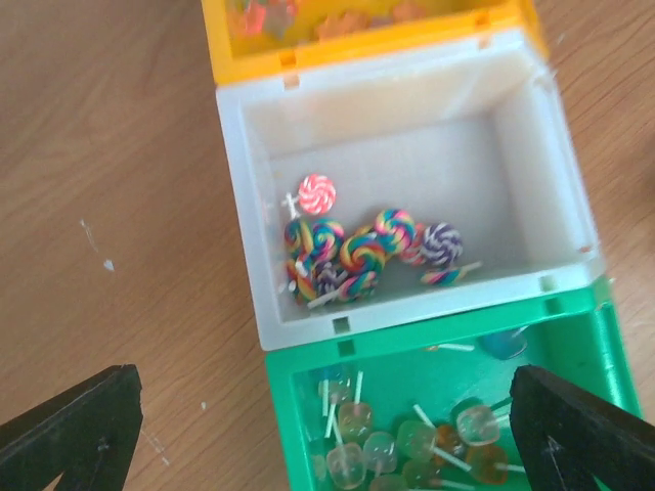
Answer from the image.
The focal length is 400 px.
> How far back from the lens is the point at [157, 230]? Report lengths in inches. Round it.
approximately 10 in
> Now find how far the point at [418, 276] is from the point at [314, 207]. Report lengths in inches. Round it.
approximately 3 in
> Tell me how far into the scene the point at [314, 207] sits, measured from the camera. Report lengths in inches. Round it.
approximately 10 in
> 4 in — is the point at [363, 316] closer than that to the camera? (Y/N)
N
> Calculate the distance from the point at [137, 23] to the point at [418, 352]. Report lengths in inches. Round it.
approximately 11 in
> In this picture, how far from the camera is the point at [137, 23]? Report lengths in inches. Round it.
approximately 11 in
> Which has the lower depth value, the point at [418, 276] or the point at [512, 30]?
the point at [512, 30]
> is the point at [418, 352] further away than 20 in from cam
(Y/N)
N
